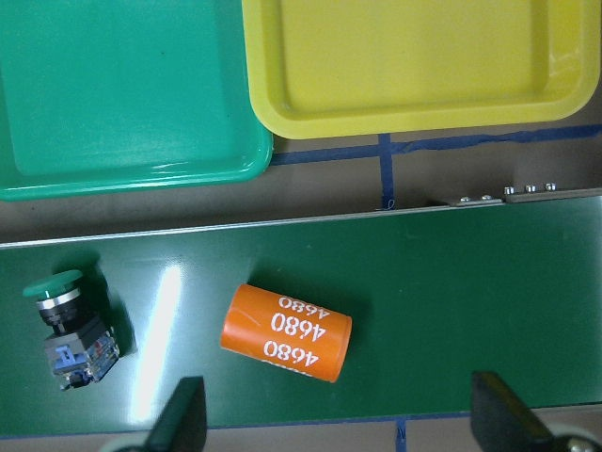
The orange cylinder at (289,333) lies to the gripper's left.
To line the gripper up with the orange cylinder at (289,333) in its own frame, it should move 0.8 in to the left and 1.0 in down.
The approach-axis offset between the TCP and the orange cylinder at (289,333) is 4.9 in.
